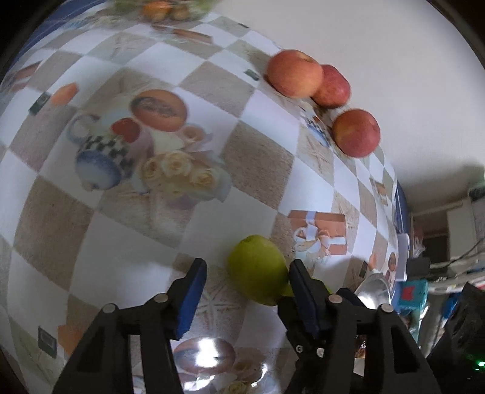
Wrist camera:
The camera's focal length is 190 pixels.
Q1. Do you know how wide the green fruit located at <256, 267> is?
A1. approximately 4.4 centimetres

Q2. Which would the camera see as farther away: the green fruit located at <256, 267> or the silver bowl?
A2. the silver bowl

